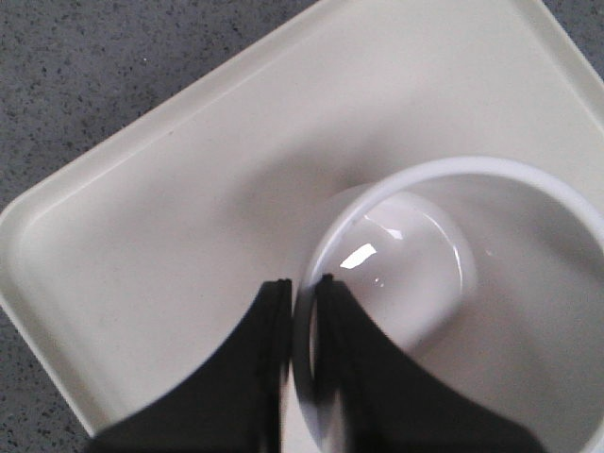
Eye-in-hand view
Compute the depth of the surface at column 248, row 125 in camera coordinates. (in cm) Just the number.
23.8
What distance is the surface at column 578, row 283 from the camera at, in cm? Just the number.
14.6
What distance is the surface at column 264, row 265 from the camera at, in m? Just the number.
0.232
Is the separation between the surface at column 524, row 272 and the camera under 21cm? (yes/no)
Yes
